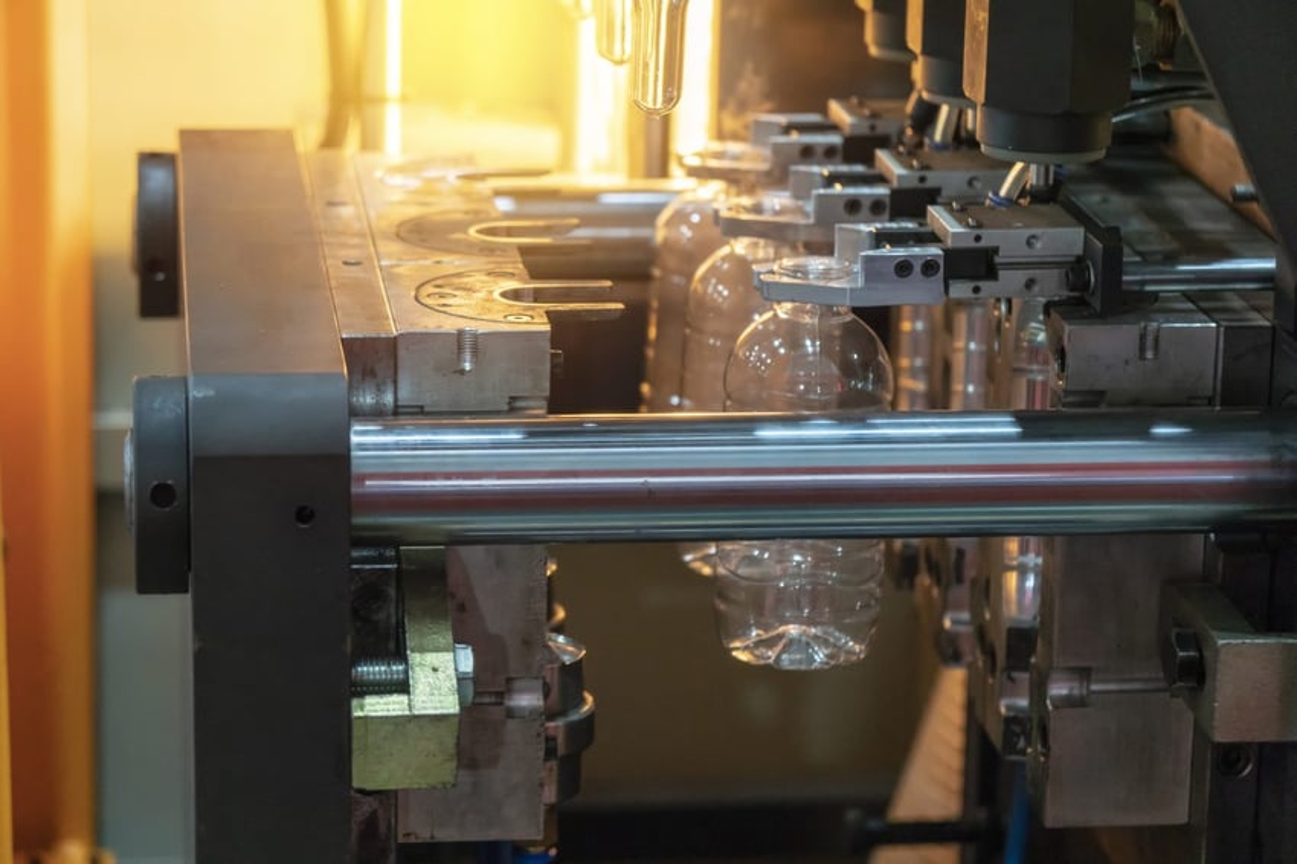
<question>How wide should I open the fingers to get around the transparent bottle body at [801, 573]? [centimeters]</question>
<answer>10.1 cm</answer>
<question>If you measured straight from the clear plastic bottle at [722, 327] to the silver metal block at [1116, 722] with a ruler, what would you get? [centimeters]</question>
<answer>46.1 cm</answer>
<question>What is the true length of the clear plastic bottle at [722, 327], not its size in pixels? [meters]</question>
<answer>0.231 m</answer>
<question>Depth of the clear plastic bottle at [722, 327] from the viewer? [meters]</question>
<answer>1.886 m</answer>
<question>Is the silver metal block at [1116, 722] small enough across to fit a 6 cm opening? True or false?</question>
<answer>False</answer>
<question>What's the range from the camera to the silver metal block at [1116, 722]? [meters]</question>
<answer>1.523 m</answer>
